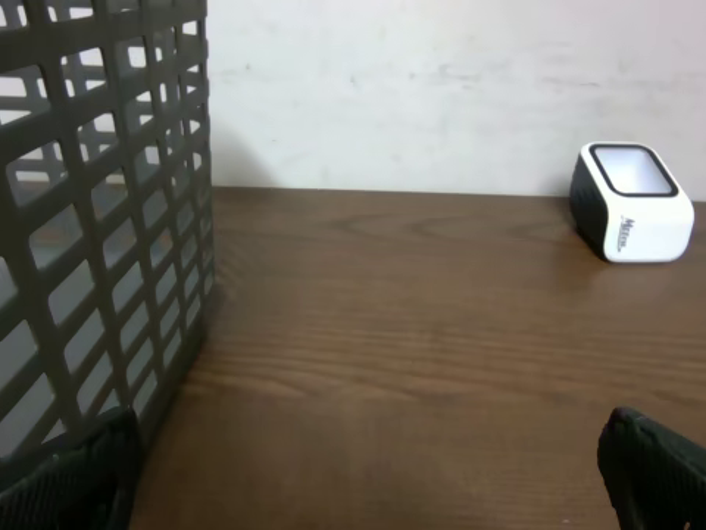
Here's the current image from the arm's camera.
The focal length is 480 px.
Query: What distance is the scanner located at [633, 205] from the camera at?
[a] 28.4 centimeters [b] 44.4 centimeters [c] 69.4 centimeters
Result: [b]
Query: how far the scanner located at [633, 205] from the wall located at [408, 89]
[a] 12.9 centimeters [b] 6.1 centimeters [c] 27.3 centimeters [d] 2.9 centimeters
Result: [c]
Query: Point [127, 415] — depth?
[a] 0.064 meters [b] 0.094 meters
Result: [b]
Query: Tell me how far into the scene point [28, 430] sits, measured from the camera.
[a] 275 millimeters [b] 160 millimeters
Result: [b]
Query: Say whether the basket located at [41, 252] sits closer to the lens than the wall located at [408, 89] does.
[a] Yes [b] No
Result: [a]
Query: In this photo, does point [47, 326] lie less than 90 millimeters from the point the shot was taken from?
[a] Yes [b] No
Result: [b]
